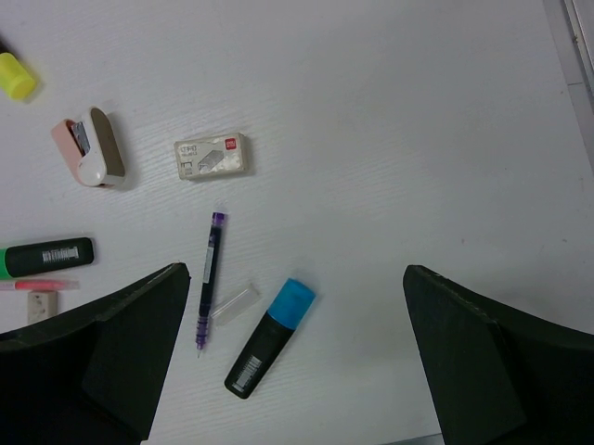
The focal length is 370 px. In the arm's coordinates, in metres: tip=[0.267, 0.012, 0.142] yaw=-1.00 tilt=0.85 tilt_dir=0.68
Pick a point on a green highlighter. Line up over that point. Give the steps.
Green highlighter: at (46, 256)
Spot straight below the gripper: (319, 244)
Error right in the image ≈ -0.231 m
Error up in the image ≈ -0.011 m
Image right, in the arm's axes = (cos(yaw), sin(yaw)) = (cos(-1.00), sin(-1.00)) = (0.540, -0.841)
Image up, in the arm's axes = (-sin(yaw), cos(yaw)) = (0.841, 0.540)
Move = error right × image right + error up × image up = -0.231 × (0.540, -0.841) + (-0.011) × (0.841, 0.540) = (-0.134, 0.188) m
Goal = tip + move = (0.267, 0.012) + (-0.134, 0.188) = (0.133, 0.200) m
Length of the move = √((-0.134)² + 0.188²) = 0.231 m
Already lined up (within 0.02 m)? 0.231 ≥ 0.02, so no
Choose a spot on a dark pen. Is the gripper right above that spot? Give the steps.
Dark pen: at (208, 279)
Spot straight below the gripper: (319, 244)
Error right in the image ≈ -0.089 m
Error up in the image ≈ -0.028 m
Image right, in the arm's axes = (cos(yaw), sin(yaw)) = (cos(-1.00), sin(-1.00)) = (0.540, -0.841)
Image up, in the arm's axes = (-sin(yaw), cos(yaw)) = (0.841, 0.540)
Move = error right × image right + error up × image up = -0.089 × (0.540, -0.841) + (-0.028) × (0.841, 0.540) = (-0.072, 0.060) m
Goal = tip + move = (0.267, 0.012) + (-0.072, 0.060) = (0.195, 0.072) m
Length of the move = √((-0.072)² + 0.060²) = 0.094 m
Lined up (within 0.02 m)? 0.094 ≥ 0.02, so no
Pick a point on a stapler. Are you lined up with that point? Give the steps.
Stapler: at (89, 148)
Spot straight below the gripper: (319, 244)
Error right in the image ≈ -0.181 m
Error up in the image ≈ 0.077 m
Image right, in the arm's axes = (cos(yaw), sin(yaw)) = (cos(-1.00), sin(-1.00)) = (0.540, -0.841)
Image up, in the arm's axes = (-sin(yaw), cos(yaw)) = (0.841, 0.540)
Move = error right × image right + error up × image up = -0.181 × (0.540, -0.841) + 0.077 × (0.841, 0.540) = (-0.033, 0.194) m
Goal = tip + move = (0.267, 0.012) + (-0.033, 0.194) = (0.234, 0.206) m
Length of the move = √((-0.033)² + 0.194²) = 0.197 m
Lined up (within 0.02 m)? 0.197 ≥ 0.02, so no
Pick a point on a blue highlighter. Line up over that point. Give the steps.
Blue highlighter: at (270, 338)
Spot straight below the gripper: (319, 244)
Error right in the image ≈ -0.037 m
Error up in the image ≈ -0.072 m
Image right, in the arm's axes = (cos(yaw), sin(yaw)) = (cos(-1.00), sin(-1.00)) = (0.540, -0.841)
Image up, in the arm's axes = (-sin(yaw), cos(yaw)) = (0.841, 0.540)
Move = error right × image right + error up × image up = -0.037 × (0.540, -0.841) + (-0.072) × (0.841, 0.540) = (-0.081, -0.008) m
Goal = tip + move = (0.267, 0.012) + (-0.081, -0.008) = (0.186, 0.004) m
Length of the move = √((-0.081)² + (-0.008)²) = 0.081 m
Already lined up (within 0.02 m)? 0.081 ≥ 0.02, so no
